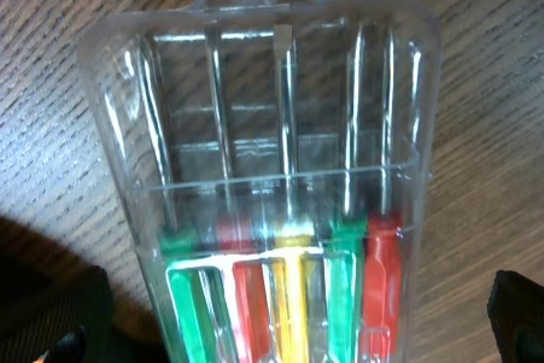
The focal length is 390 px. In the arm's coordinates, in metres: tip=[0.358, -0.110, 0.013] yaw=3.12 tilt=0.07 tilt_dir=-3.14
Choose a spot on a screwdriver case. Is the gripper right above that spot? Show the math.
Screwdriver case: pixel (261, 97)
Where the gripper would land: (297, 249)
Gap right in the image ≈ -0.009 m
Gap up in the image ≈ 0.041 m
Image right, in the arm's axes = (cos(yaw), sin(yaw)) = (cos(3.12), sin(3.12)) = (-1.000, 0.022)
Image up, in the arm's axes = (-sin(yaw), cos(yaw)) = (-0.022, -1.000)
Move = gap right × image right + gap up × image up = -0.009 × (-1.000, 0.022) + 0.041 × (-0.022, -1.000) = (0.008, -0.041) m
Goal = tip + move = (0.358, -0.110) + (0.008, -0.041) = (0.366, -0.151) m
Distance to move = √(0.008² + (-0.041)²) = 0.042 m
Lined up (within 0.02 m)? 0.042 ≥ 0.02, so no
